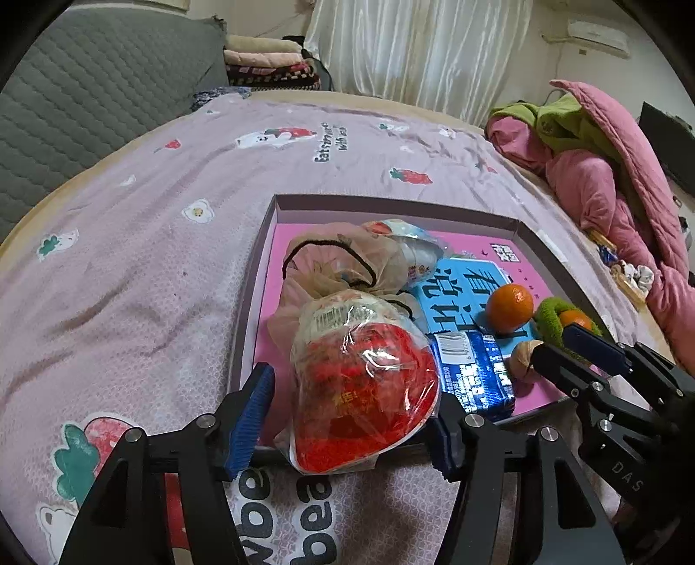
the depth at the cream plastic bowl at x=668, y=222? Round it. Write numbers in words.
Not in view
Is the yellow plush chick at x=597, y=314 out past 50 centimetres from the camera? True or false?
No yellow plush chick visible
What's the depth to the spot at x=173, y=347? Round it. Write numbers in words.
Fifteen centimetres
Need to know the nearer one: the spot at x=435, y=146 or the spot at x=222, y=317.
The spot at x=222, y=317
